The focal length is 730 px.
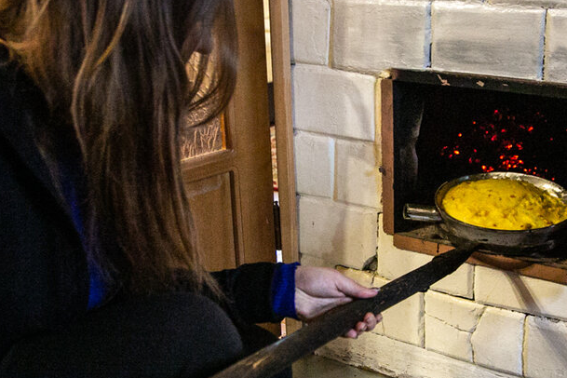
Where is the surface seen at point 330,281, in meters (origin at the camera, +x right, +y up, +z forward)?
(0.09, -0.17, 1.34)

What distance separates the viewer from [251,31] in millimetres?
2037

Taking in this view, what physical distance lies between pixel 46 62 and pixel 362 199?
1.16 metres

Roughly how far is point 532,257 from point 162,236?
3.16 ft

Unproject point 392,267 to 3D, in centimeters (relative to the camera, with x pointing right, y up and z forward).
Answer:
(30, -22, 198)

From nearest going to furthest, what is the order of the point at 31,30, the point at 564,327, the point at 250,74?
the point at 31,30
the point at 564,327
the point at 250,74

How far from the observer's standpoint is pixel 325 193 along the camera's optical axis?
2077 mm

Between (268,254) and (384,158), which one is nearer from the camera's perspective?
(384,158)

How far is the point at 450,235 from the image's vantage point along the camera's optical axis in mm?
1798

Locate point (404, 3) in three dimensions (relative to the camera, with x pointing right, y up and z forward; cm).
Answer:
(30, 45, 177)

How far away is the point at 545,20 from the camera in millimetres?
1572

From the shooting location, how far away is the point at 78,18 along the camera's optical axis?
0.97m

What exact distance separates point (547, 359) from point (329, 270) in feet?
2.44

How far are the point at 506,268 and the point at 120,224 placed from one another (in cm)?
103

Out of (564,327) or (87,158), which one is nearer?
(87,158)

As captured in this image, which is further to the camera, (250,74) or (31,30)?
(250,74)

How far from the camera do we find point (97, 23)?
0.97 m

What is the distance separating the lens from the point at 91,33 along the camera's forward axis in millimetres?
975

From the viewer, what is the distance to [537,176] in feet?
6.01

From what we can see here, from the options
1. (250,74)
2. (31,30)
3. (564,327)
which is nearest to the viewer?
(31,30)

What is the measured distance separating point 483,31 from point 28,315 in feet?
3.81

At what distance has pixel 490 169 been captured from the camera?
195 cm

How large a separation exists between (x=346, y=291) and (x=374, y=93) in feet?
2.32
